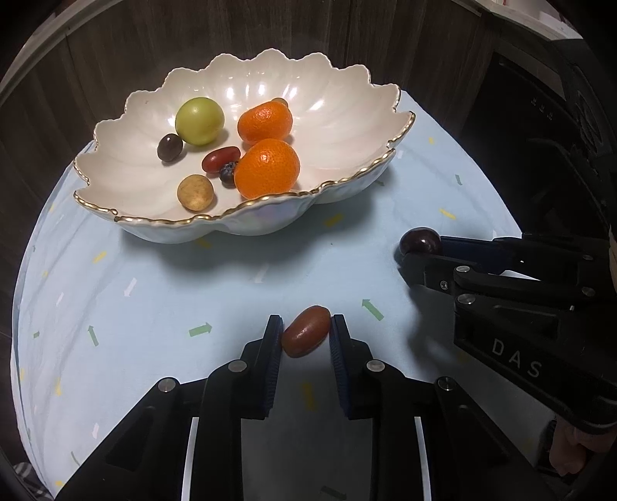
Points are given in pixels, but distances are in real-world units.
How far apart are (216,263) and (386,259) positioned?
0.11 metres

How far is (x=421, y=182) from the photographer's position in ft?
0.62

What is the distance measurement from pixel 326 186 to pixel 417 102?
2.090ft

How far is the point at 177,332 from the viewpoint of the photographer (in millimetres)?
124

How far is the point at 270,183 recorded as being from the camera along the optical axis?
137 mm

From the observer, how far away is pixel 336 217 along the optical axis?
0.17 meters

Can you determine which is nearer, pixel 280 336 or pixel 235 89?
pixel 280 336

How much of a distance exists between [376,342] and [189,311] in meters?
0.11

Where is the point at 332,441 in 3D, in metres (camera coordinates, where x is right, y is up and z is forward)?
(0.014, -0.095, 0.098)

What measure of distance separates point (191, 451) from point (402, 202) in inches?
8.79

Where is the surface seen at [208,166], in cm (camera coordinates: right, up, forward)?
(-7.7, 7.6, 16.6)

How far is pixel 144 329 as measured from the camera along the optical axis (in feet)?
0.40

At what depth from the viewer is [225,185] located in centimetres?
17.4

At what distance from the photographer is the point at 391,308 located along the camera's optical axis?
0.14 meters

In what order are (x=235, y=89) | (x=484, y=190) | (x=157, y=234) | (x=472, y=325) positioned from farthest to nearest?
(x=235, y=89), (x=484, y=190), (x=157, y=234), (x=472, y=325)

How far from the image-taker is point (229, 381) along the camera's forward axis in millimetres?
67

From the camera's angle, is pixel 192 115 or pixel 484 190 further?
pixel 484 190
